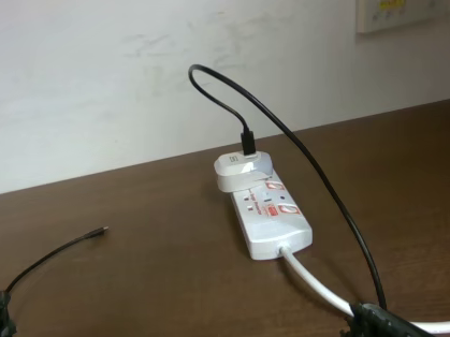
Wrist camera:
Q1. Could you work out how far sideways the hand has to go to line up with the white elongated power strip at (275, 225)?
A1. 0.095 m right

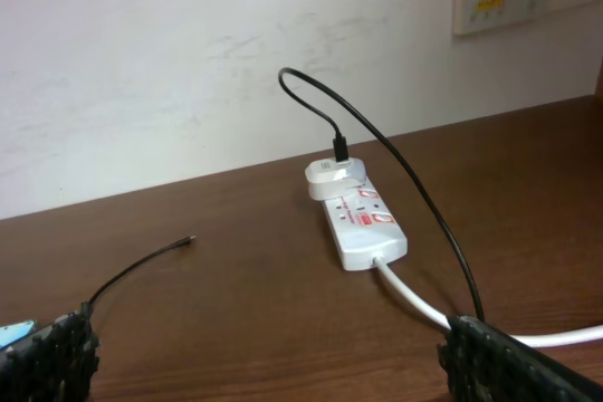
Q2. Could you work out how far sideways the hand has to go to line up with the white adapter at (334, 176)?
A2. 0.071 m right

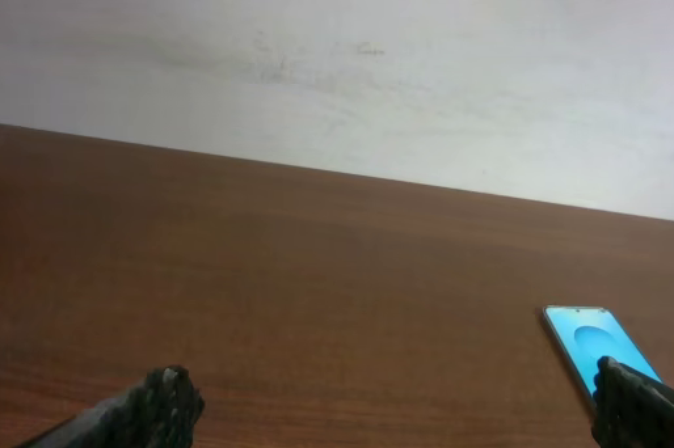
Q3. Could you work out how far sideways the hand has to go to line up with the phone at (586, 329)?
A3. 0.168 m right

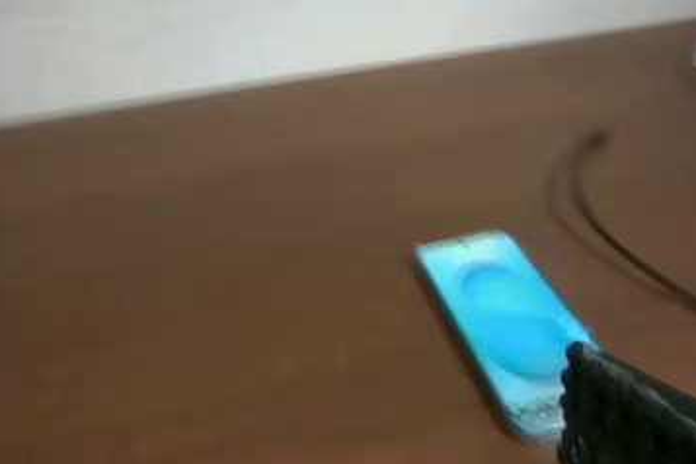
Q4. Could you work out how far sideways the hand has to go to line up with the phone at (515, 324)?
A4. 0.144 m right

